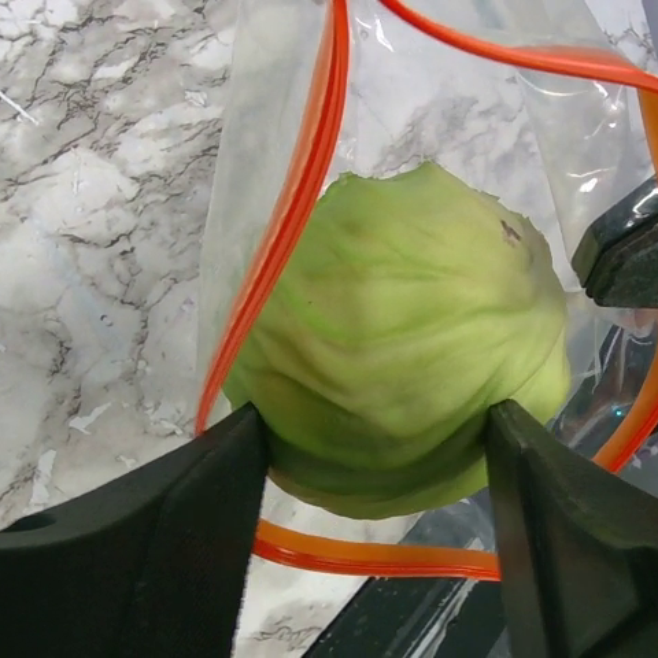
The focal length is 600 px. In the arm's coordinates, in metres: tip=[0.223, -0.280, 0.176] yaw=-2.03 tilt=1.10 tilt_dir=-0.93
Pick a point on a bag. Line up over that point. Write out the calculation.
Bag: at (501, 95)
Going straight down, the gripper lands at: (378, 410)
Error right in the picture: about 0.245 m
Error up in the picture: about 0.209 m
Picture right, in the arm's axes = (cos(yaw), sin(yaw)) = (cos(-2.03), sin(-2.03)) = (-0.443, -0.896)
Picture up, in the arm's axes = (-sin(yaw), cos(yaw)) = (0.896, -0.443)
Move = error right * picture right + error up * picture up = 0.245 * (-0.443, -0.896) + 0.209 * (0.896, -0.443) = (0.079, -0.312) m
Goal = tip + move = (0.223, -0.280) + (0.079, -0.312) = (0.302, -0.592) m
Distance to move = sqrt(0.079^2 + (-0.312)^2) = 0.322 m
Already lined up (within 0.02 m)? 0.322 >= 0.02, so no
